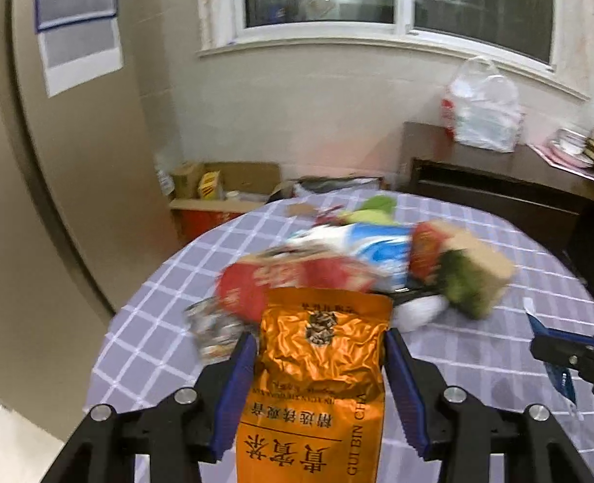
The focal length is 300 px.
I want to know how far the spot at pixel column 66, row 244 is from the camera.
63.0 centimetres

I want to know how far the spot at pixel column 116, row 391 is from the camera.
19.9 centimetres

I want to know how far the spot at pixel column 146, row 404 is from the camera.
19.3 centimetres

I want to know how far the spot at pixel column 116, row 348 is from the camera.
23.6 centimetres

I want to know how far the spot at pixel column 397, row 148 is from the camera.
109.7 centimetres

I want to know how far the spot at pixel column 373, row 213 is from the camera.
32.8 centimetres

